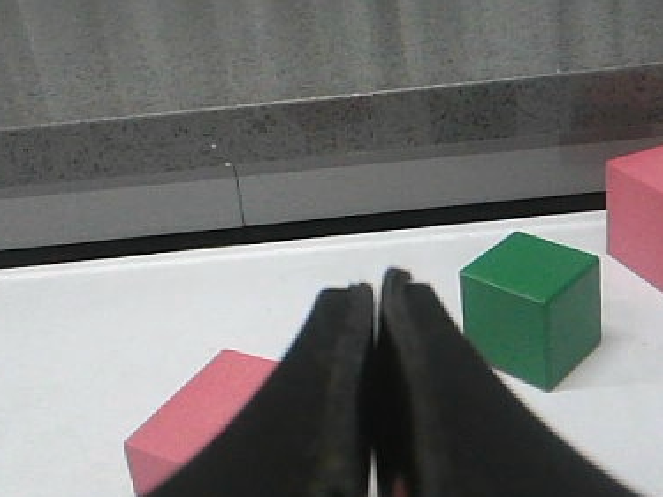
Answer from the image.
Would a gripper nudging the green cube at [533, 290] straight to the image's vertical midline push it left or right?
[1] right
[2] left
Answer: 2
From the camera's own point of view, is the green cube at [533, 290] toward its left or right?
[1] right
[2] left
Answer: 1
